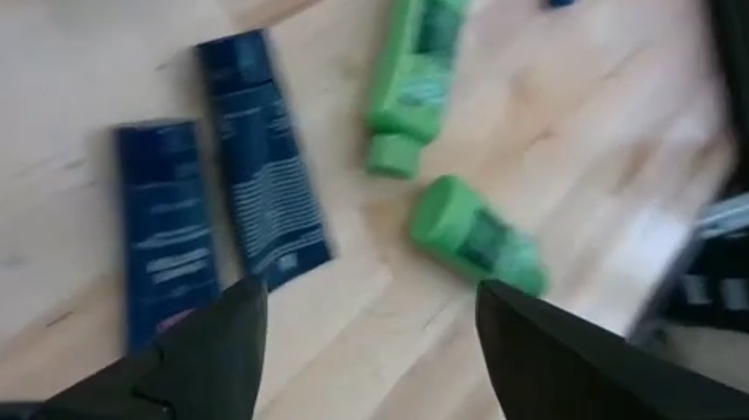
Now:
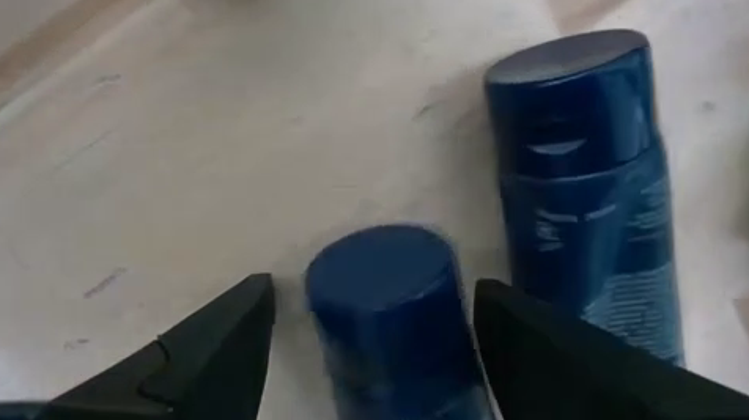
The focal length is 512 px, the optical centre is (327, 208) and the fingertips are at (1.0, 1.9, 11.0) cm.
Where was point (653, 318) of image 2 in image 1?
[299, 196]
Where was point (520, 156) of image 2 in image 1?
[212, 83]
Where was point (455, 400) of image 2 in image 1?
[195, 198]
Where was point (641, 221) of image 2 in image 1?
[275, 124]
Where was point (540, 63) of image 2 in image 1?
[220, 41]
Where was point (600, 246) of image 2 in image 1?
[255, 136]
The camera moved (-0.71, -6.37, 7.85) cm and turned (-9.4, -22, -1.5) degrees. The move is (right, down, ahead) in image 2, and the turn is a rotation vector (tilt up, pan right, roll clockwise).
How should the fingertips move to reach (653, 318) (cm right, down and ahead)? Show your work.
Same point in image 1: (299, 196)
Lens distortion: small
With the camera's turn undone = (299, 196) rotated by (9.4, 22, 1.5) degrees = (505, 109)
Shift in y = 109 - 318 = -209 px
Pixels from centre = 109 - 208 = -99 px
Depth = (focal length * move down - pixels from centre * move ahead) / shift = (512 * (-6.37) - (-99) * 7.85) / (-209) = (-3261.44 - (-777.15)) / (-209) = -2484.29 / (-209) = 11.9 cm
Right of the camera = (x - centre x) * depth / focal length = (653 - 327) * 11.9 / 512 = 7.6 cm
Down from the camera = (y - centre y) * depth / focal length = (318 - 208) * 11.9 / 512 = 2.6 cm
From the fingertips = (right, down, depth) - fingertips = (7.6, 2.6, 11.9) - (1.0, 1.9, 11.0) = (6.6, 0.7, 0.9) cm
Between the fingers? no
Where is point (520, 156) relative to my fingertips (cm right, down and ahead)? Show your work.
Same point in image 1: (212, 83)
Lens distortion: small
With the camera's turn undone = (212, 83) rotated by (9.4, 22, 1.5) degrees = (415, -10)
Shift in y = -10 - 156 = -166 px
Pixels from centre = -10 - 208 = -218 px
Depth = (focal length * move down - pixels from centre * move ahead) / shift = (512 * (-6.37) - (-218) * 7.85) / (-166) = (-3261.44 - (-1711.3)) / (-166) = -1550.14 / (-166) = 9.3 cm
Right of the camera = (x - centre x) * depth / focal length = (520 - 327) * 9.3 / 512 = 3.5 cm
Down from the camera = (y - centre y) * depth / focal length = (156 - 208) * 9.3 / 512 = -0.9 cm
From the fingertips = (right, down, depth) - fingertips = (3.5, -0.9, 9.3) - (1.0, 1.9, 11.0) = (2.5, -2.8, -1.7) cm
Between the fingers? no
